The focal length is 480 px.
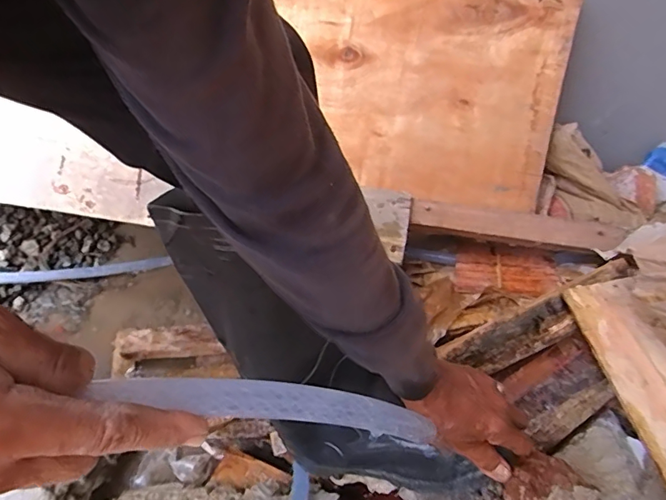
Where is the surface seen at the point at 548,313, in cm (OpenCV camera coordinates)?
(25.7, 7.5, 56.7)

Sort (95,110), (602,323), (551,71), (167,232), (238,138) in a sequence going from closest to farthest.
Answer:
(238,138), (95,110), (167,232), (602,323), (551,71)

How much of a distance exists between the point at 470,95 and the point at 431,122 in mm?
71

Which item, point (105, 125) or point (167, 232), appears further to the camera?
point (167, 232)

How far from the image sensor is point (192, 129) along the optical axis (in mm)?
204

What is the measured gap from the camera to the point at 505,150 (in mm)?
753

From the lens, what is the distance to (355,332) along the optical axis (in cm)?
35.0

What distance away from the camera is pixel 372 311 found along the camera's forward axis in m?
0.334

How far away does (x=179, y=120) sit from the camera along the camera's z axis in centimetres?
20.1

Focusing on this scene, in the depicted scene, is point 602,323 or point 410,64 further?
point 410,64

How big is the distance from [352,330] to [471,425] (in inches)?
6.36

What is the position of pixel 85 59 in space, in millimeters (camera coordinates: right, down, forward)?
(-150, -115, 289)

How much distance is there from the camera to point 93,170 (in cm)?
74.2

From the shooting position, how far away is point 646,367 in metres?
0.475

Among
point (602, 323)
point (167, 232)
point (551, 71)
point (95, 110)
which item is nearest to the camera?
point (95, 110)

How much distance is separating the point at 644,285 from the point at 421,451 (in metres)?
0.266

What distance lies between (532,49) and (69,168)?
741mm

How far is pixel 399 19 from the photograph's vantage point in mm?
755

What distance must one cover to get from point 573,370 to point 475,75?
46.1 centimetres

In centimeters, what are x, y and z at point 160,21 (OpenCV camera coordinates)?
(-6.2, -8.2, 17.2)

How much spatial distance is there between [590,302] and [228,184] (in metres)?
0.467

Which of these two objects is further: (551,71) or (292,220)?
(551,71)

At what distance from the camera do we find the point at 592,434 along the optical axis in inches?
20.48
